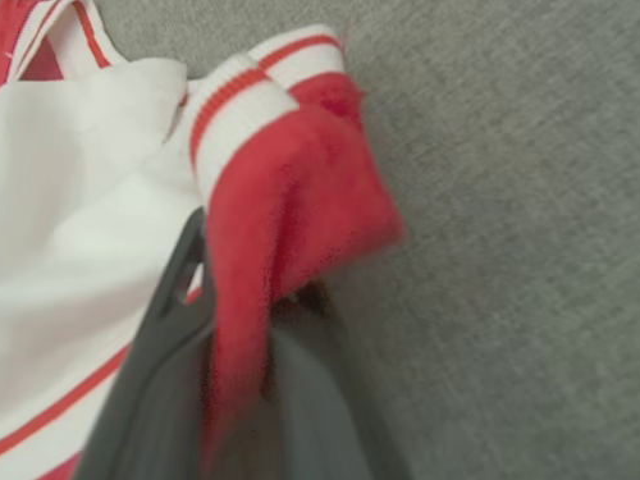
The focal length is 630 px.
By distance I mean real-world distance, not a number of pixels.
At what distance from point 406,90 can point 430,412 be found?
59mm

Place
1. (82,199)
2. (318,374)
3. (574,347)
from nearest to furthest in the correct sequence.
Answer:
(318,374), (574,347), (82,199)

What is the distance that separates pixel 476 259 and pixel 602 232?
0.74 inches

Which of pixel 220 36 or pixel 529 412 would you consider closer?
pixel 529 412

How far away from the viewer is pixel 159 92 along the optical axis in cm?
14.5

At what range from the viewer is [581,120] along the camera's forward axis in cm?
10.6

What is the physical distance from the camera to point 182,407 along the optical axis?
2.78 inches

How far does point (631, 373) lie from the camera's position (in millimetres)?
92

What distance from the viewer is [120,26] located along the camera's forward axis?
0.630 ft

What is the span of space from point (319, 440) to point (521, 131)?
0.066 meters

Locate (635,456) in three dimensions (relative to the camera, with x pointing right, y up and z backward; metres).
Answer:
(0.039, -0.027, -0.090)

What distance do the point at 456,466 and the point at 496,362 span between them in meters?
0.016

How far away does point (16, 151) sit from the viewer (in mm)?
140

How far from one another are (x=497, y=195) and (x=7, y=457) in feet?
0.349

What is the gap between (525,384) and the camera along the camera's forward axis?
0.325 ft

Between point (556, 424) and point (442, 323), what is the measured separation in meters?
0.022

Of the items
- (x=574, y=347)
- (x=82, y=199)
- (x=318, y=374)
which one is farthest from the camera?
(x=82, y=199)

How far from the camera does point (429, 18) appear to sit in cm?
12.7

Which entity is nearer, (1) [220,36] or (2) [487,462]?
(2) [487,462]

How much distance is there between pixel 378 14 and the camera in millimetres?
134

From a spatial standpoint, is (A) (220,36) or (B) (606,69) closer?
(B) (606,69)

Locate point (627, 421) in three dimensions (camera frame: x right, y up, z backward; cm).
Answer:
(3.9, -2.3, -9.1)

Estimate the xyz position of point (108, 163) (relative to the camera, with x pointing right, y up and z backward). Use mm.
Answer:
(-49, 18, -141)
